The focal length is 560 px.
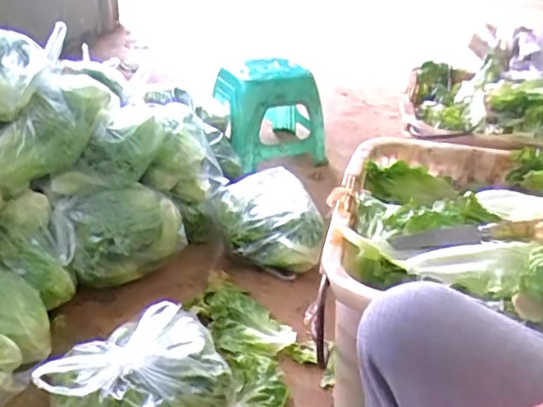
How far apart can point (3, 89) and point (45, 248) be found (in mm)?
316

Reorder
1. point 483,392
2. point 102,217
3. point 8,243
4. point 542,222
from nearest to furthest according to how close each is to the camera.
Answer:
point 483,392 → point 542,222 → point 8,243 → point 102,217

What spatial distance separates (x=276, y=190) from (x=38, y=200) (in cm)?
48.5

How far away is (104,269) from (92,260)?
3.0 centimetres

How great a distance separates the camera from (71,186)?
1.11 m

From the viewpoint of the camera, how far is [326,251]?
651 mm

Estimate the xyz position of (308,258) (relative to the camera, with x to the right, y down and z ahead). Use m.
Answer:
(0.076, 0.113, 1.135)

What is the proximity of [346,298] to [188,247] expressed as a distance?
2.059 feet

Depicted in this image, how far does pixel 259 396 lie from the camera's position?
900 mm

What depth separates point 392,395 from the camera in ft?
1.53

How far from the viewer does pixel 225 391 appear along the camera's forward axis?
0.79m

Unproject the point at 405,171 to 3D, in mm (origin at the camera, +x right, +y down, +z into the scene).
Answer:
(215, -52, 894)

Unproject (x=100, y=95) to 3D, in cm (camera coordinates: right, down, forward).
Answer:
(-35.3, -22.3, 115.0)

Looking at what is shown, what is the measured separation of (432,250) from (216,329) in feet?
1.71

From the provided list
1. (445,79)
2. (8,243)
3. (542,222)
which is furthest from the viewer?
(445,79)

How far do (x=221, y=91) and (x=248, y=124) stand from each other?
0.17 m

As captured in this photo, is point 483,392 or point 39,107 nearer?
point 483,392

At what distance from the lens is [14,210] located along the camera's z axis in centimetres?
104.0

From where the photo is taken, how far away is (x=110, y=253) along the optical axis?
107.2 cm

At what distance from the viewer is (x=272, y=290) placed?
115.3 cm

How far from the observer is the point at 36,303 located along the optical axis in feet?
3.08

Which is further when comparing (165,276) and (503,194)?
(165,276)

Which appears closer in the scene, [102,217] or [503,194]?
[503,194]
